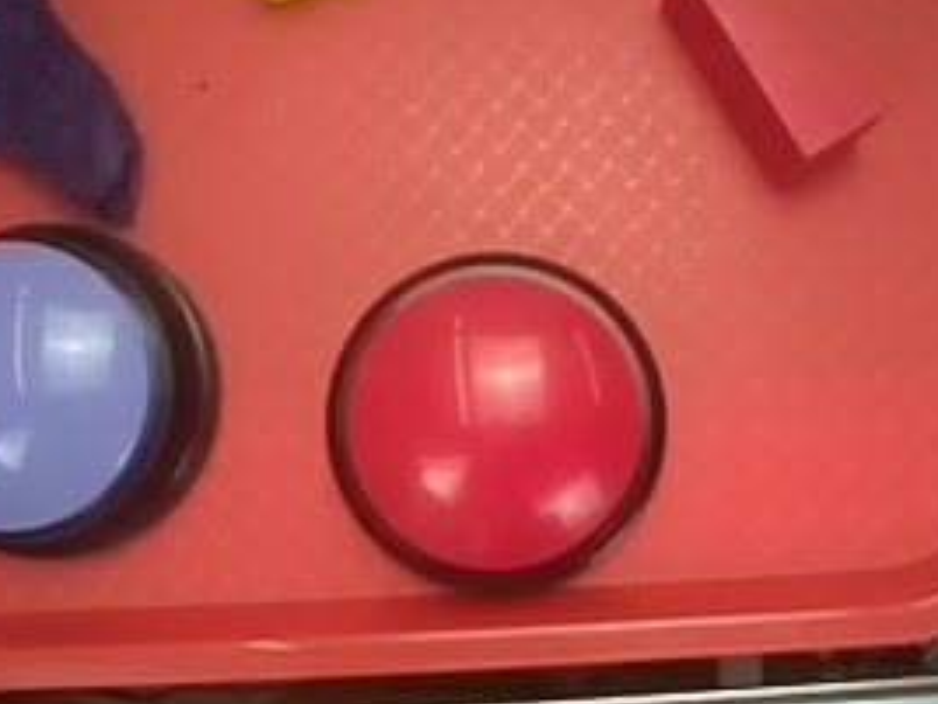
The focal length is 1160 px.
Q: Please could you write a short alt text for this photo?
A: A red and a light blue dome button on a red tray, with a red block and some dark blue fabric nearby.
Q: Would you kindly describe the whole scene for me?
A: A red tray with a woven-looking texture holds a shiny red dome button with a black rim, and a similar light blue one is partly cut off at the left. A red block sits at the upper right, and a dark blue fuzzy, fabric-like item is at the upper left. A small bit of something yellow shows at the top edge.
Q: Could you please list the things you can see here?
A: Two dome buttons, a block, dark blue fabric, a tray, a bit of something yellow
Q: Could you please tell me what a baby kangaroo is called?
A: A joey
Q: Estimate the red button seen at x=495, y=411's real width, not how big it looks in the image. (in mm) Leave out the unit.
A: 85
Q: How far is the red button seen at x=495, y=411 from me, looking through this camera in mm? Leave out the unit.
A: 279
